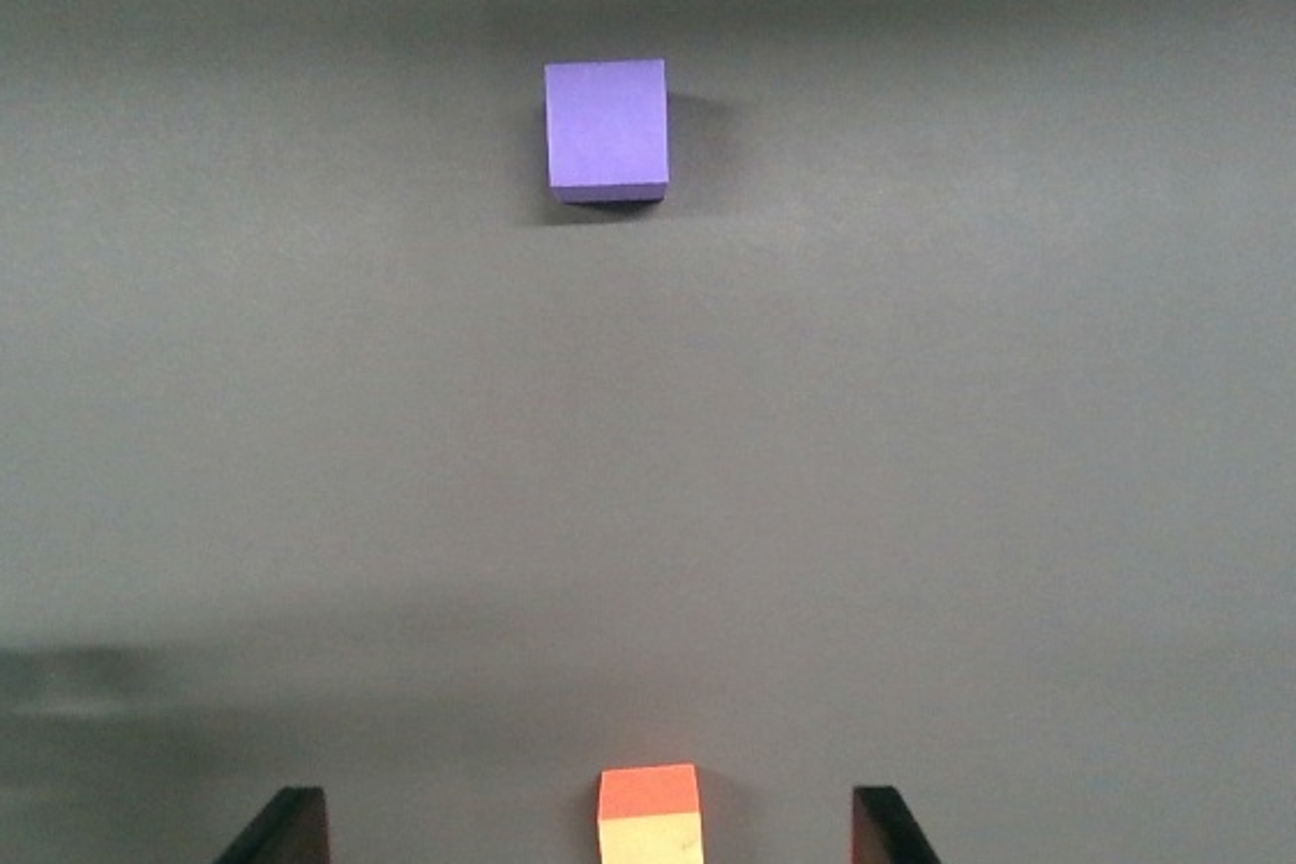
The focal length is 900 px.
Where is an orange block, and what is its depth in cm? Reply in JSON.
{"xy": [649, 805], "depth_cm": 53.6}
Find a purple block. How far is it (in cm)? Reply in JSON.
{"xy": [607, 107], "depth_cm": 45.6}
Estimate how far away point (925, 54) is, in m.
0.50
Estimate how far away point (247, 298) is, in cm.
53.1
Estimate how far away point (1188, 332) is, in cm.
52.8
